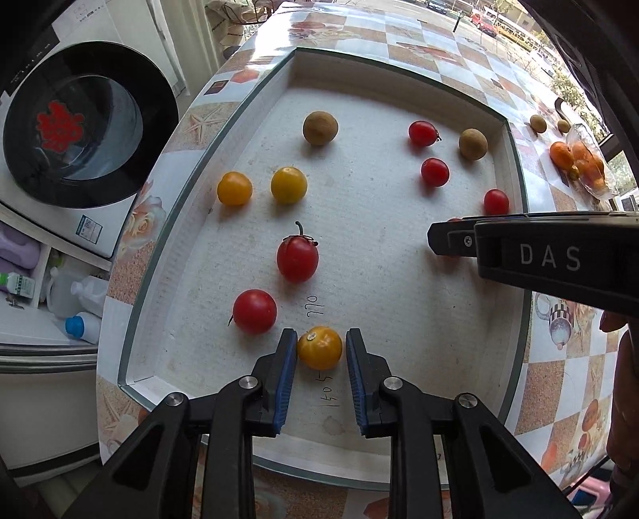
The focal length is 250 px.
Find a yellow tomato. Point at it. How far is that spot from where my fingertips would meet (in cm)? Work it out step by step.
Where the fingertips would meet: at (321, 337), depth ≈ 13.1 cm
Yellow tomato: at (320, 347), depth ≈ 11.3 cm
Forward = object depth − fingertip depth = 11.3 − 13.1 = -1.8 cm
Right of the fingertips ≈ -0.1 cm
Down from the fingertips ≈ 0.1 cm
Total distance = √(forward² + right² + down²) = √((-1.8)² + (-0.1)² + 0.1²) = 1.8 cm
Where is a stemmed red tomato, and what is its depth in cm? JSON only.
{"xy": [298, 260], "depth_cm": 12.0}
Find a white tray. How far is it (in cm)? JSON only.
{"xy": [399, 100], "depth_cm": 17.8}
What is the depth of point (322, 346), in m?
0.11
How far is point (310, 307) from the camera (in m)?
0.13
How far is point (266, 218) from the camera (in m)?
0.14
